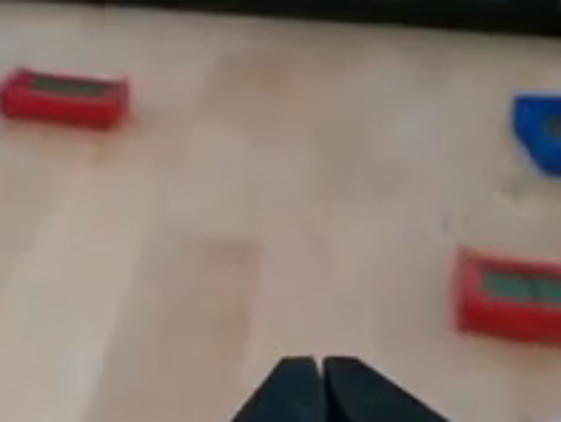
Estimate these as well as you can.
Prompt: Give an estimate of the distance between the spot at pixel column 166, row 215 and the spot at pixel column 459, row 155. Answer in cm. Tell me briefly.
Response: roughly 15.8 cm

Prompt: Give an estimate of the distance between the spot at pixel column 508, row 141 and the spot at pixel column 132, row 163. Answer in cm. Tell me briefly.
Response: roughly 19.5 cm

Prompt: Give an estimate of the distance between the spot at pixel column 334, row 414 and the spot at pixel column 465, row 315. Answer in cm. Tell me briefly.
Response: roughly 26.1 cm

